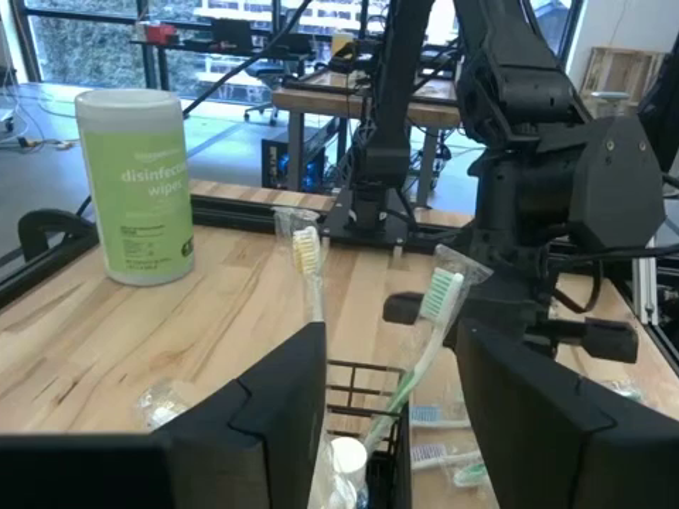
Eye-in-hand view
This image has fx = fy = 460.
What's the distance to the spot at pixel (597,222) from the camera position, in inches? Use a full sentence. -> Looking through the camera, the spot at pixel (597,222) is about 10.1in away.
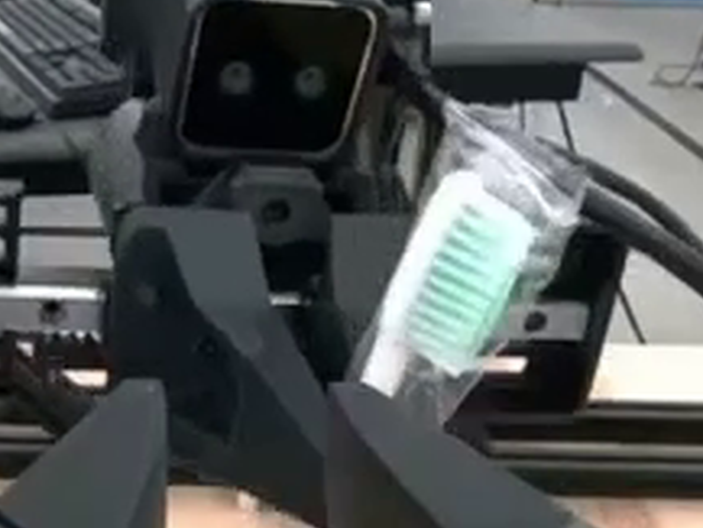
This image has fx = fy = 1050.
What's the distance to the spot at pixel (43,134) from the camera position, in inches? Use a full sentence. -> Looking through the camera, the spot at pixel (43,134) is about 36.7in away.
